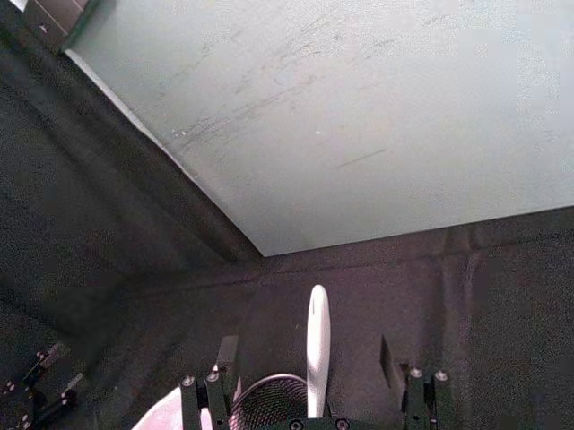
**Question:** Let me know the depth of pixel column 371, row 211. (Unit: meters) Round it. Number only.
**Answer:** 0.84

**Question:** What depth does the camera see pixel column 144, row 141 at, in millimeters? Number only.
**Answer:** 896

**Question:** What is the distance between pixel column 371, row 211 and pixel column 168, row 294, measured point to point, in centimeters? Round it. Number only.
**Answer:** 49

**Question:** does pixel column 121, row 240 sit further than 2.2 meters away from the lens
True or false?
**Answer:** False

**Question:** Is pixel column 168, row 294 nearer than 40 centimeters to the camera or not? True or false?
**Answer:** False

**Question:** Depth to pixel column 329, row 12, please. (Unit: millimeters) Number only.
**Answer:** 563

